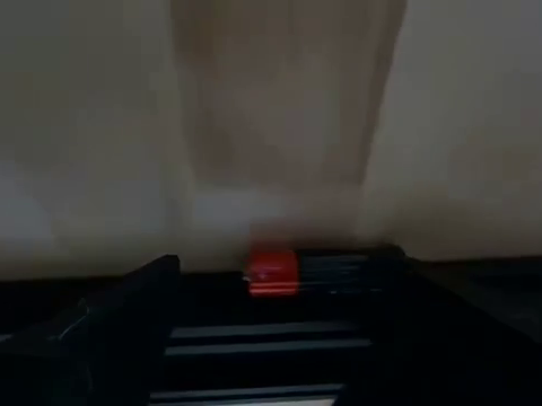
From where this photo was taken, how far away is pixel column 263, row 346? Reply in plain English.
Pixel column 263, row 346 is at a depth of 4.8 inches.
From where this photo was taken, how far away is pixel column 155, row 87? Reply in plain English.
Pixel column 155, row 87 is at a depth of 3.1 inches.
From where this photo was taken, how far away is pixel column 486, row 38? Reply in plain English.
Pixel column 486, row 38 is at a depth of 3.0 inches.
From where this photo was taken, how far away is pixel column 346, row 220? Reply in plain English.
Pixel column 346, row 220 is at a depth of 4.5 inches.
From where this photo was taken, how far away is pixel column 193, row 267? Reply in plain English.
Pixel column 193, row 267 is at a depth of 5.0 inches.
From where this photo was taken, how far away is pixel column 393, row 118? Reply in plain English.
Pixel column 393, row 118 is at a depth of 3.5 inches.
